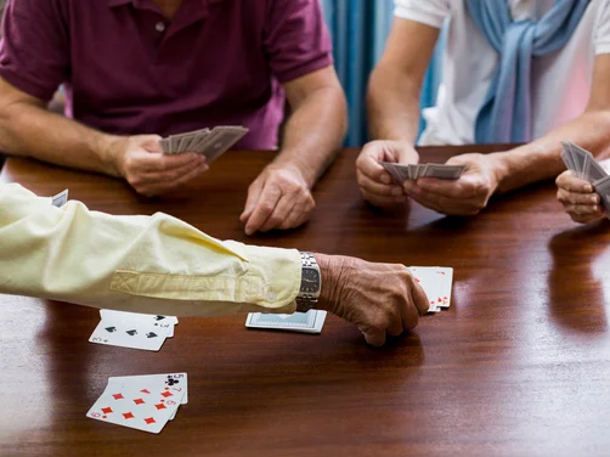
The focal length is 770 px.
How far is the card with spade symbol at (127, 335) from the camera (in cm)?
133.2
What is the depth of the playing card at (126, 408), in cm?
116.3
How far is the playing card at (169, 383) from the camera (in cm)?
121.4
